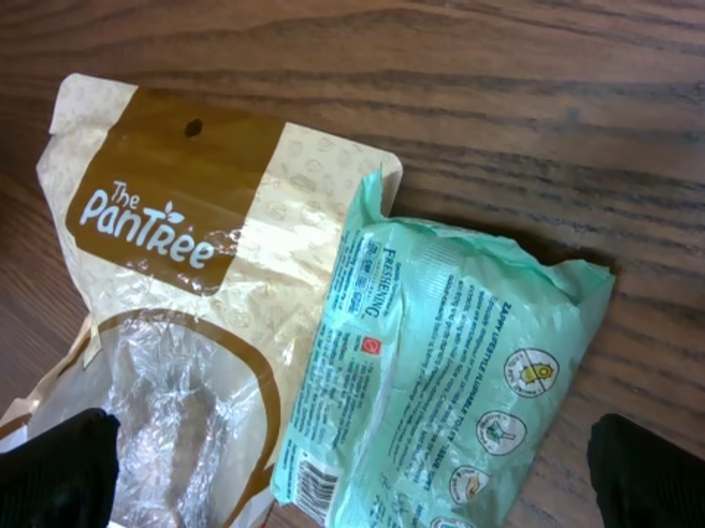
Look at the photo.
Input: Which is the far one, pixel (x=461, y=94) or pixel (x=91, y=431)?
Output: pixel (x=461, y=94)
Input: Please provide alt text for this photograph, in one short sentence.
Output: Two plastic packages, one brown and cream and one mint green, on a dark wooden surface.
Input: Of the packet near (x=450, y=368) and pixel (x=218, y=327), is the latter farther from the camera? Return a boolean.
Output: True
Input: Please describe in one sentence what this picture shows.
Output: A brown and cream bag labelled "The PanTree" with a clear window lies beside a mint-green plastic packet printed with text and round icons on a dark wood-grain surface, with black gripper tips visible at the lower edges.
Input: How far away does the barcode near (x=312, y=481) sit from the point where this was shot in centimetres?
Output: 15.6
Input: In this picture, how far from the camera is pixel (x=575, y=414) in centimetres?
Output: 13.3
